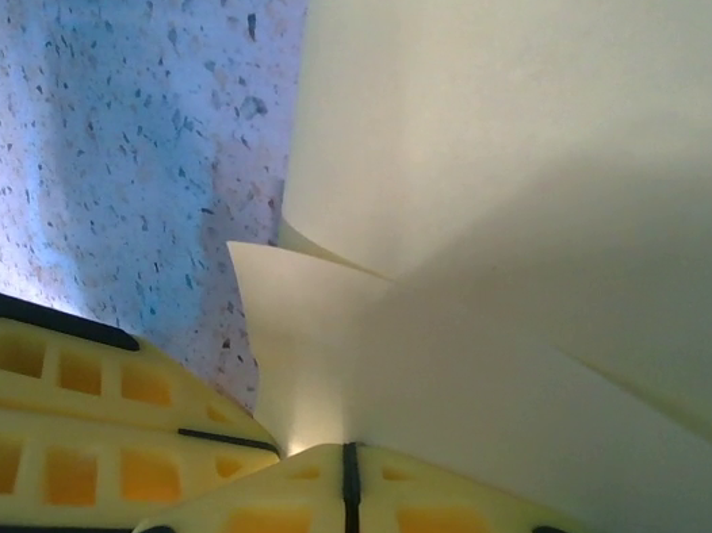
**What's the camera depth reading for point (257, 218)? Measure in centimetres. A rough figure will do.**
9 cm

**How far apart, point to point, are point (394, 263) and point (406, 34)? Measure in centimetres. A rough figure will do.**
3 cm

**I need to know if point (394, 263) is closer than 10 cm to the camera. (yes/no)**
yes

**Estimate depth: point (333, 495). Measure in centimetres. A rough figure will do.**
7 cm

